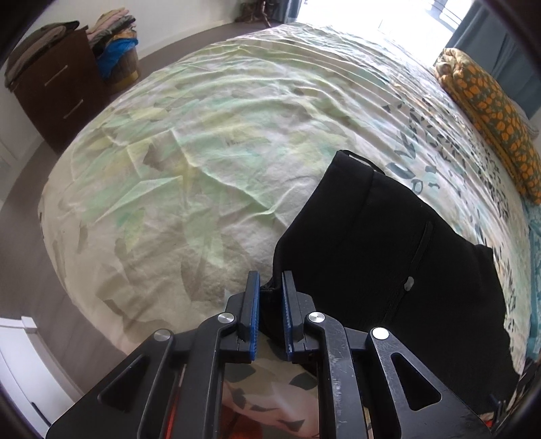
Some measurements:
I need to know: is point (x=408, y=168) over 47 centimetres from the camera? no
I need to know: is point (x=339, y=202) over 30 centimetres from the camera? no
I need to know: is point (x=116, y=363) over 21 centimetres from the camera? no
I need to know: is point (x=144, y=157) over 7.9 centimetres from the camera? yes
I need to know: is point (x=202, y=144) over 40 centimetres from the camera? no
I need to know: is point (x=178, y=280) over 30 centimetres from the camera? no
